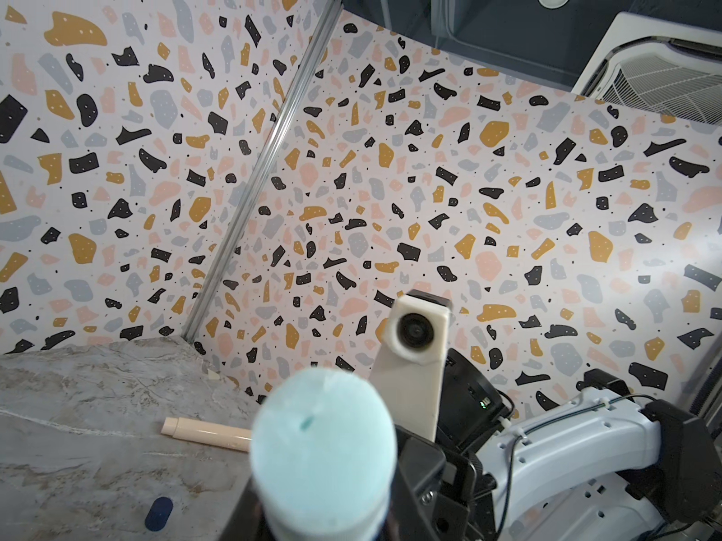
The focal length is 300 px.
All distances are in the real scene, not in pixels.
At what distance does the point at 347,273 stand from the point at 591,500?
22.31 inches

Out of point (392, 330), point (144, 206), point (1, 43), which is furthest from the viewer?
point (144, 206)

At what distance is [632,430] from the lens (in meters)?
0.30

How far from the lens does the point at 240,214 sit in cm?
81.9

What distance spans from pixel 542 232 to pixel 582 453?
0.51 meters

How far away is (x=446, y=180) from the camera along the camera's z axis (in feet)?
2.50

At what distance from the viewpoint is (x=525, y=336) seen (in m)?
0.68

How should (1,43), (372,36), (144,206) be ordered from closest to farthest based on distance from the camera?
(1,43)
(144,206)
(372,36)

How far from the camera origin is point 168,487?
1.308ft

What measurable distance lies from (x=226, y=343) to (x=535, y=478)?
76.0 cm

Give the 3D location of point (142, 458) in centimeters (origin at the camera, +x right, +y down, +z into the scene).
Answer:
(-33.0, 26.5, 41.5)

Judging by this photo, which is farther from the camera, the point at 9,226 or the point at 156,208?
the point at 156,208

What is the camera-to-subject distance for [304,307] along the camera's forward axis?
78.6 centimetres

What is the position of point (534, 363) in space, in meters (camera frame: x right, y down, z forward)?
(0.362, 0.185, 0.669)

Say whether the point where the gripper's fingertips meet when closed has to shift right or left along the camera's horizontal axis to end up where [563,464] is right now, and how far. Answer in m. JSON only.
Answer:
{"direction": "right", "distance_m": 0.194}

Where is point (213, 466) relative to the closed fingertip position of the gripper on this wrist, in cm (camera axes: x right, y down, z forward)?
(-23.8, 25.1, 38.1)

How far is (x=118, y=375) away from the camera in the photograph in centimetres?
53.3

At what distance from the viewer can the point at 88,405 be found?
442 mm

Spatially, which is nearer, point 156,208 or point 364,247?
point 156,208

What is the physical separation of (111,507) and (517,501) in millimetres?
462

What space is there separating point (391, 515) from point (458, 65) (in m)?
0.92

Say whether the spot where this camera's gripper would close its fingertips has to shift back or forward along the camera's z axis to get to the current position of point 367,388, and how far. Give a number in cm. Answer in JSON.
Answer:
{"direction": "back", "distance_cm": 3.4}

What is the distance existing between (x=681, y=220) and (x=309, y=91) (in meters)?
0.86

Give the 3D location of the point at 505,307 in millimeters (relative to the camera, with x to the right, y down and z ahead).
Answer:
(313, 79, 699)

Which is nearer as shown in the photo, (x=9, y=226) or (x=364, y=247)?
(x=9, y=226)

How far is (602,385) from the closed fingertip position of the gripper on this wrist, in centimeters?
37.4

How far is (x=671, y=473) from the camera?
29.7 cm
